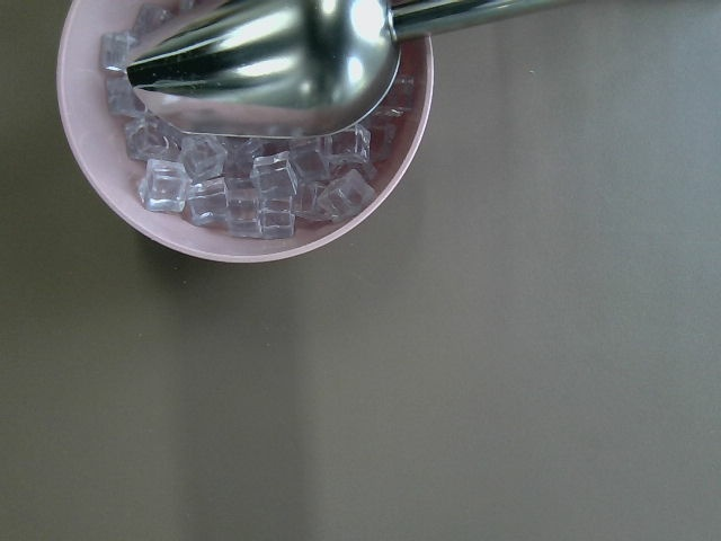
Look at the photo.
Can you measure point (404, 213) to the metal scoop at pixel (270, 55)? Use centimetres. approximately 14.7 cm
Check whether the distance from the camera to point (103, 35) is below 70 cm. yes
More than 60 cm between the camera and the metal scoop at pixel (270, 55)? no
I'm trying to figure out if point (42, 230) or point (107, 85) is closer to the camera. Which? point (107, 85)
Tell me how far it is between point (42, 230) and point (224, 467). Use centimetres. approximately 21.3 cm
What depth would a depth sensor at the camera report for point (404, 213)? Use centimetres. approximately 36.8 cm
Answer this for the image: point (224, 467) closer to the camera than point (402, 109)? no
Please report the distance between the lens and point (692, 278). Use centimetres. approximately 36.5 cm
